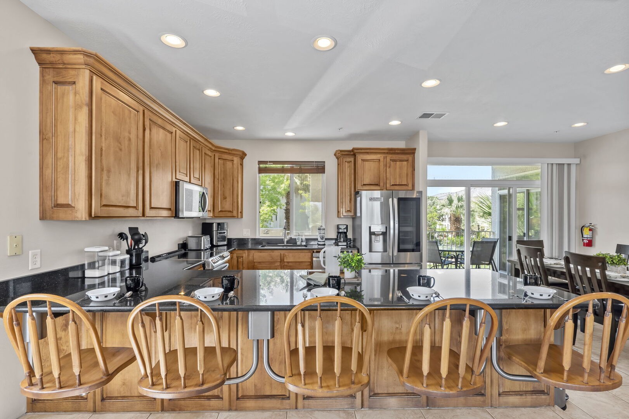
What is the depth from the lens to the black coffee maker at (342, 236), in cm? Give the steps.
Opposite edges: (342, 223), (342, 245)
Real span across the view ≈ 34.0 cm
Apparent span = 245 - 223 = 22 px
Focal length ≈ 310 px
Distance from the camera = focal length × real span / apparent span = 310 × 34.0 / 22 = 479.1 cm
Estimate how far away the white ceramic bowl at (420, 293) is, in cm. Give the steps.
Opposite edges: (406, 289), (435, 292)
Real span across the view ≈ 15.9 cm
Apparent span = √((435 - 406)² + (292 - 289)²) = 29 px
Distance from the camera = focal length × real span / apparent span = 310 × 15.9 / 29 = 170.0 cm
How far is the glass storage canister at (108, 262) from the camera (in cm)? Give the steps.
Opposite edges: (109, 250), (109, 273)
Real span across the view ≈ 18.2 cm
Apparent span = 273 - 250 = 23 px
Distance from the camera = focal length × real span / apparent span = 310 × 18.2 / 23 = 245.3 cm
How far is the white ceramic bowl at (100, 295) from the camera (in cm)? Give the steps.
Opposite edges: (86, 294), (120, 288)
Real span across the view ≈ 18.7 cm
Apparent span = √((120 - 86)² + (294 - 288)²) = 35 px
Distance from the camera = focal length × real span / apparent span = 310 × 18.7 / 35 = 165.6 cm
